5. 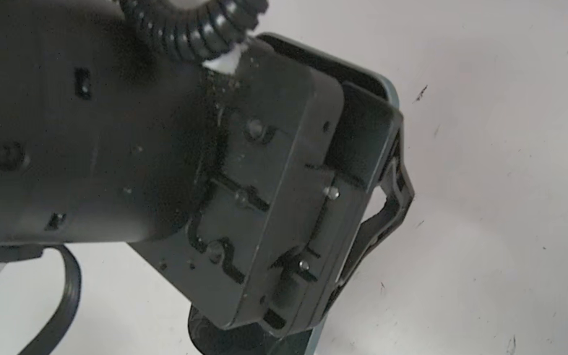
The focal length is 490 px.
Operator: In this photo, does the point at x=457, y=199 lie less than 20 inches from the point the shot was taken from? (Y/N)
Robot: Y.
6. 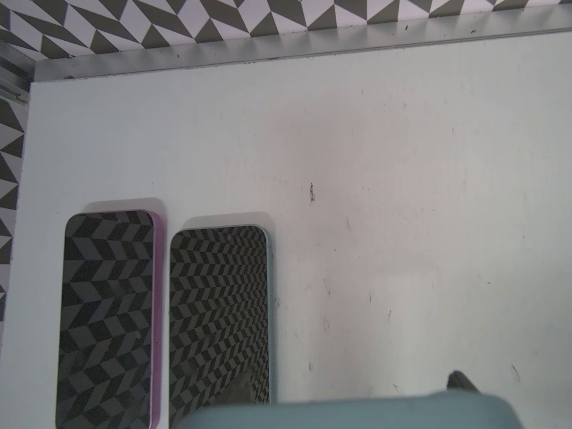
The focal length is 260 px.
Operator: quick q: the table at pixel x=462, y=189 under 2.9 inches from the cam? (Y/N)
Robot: N.
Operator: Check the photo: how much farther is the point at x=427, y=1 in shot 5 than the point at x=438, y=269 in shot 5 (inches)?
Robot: 4.6
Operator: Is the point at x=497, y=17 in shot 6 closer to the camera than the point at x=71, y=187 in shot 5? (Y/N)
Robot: N.
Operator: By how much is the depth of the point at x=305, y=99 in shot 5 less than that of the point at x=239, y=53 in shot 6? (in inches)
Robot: 5.1
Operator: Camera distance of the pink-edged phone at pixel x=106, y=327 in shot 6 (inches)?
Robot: 8.1
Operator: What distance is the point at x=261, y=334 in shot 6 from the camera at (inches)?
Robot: 6.8
